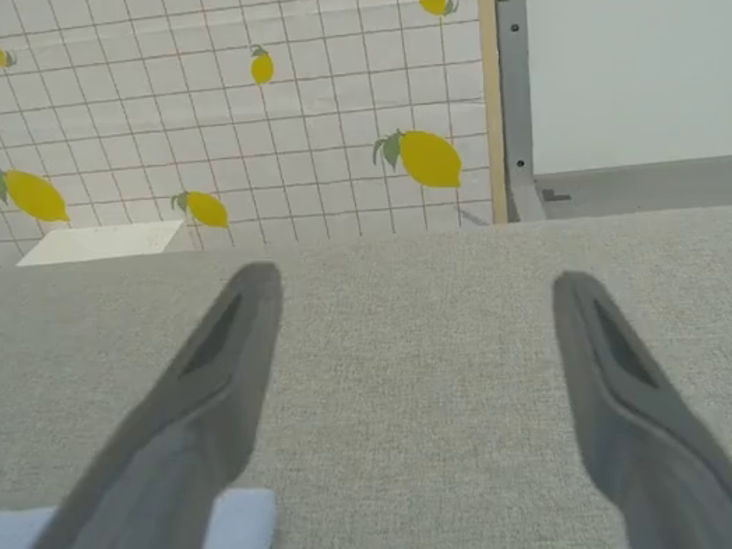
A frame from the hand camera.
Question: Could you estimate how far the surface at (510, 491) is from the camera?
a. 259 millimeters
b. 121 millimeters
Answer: a

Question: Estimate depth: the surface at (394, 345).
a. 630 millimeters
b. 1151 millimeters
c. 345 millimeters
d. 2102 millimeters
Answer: c

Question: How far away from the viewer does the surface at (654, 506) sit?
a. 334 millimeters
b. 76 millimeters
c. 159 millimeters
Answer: b

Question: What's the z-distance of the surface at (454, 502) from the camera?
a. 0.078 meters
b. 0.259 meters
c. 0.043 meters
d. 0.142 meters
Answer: b

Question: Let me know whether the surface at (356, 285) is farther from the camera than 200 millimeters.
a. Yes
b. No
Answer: a

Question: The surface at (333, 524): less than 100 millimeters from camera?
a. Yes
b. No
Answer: b

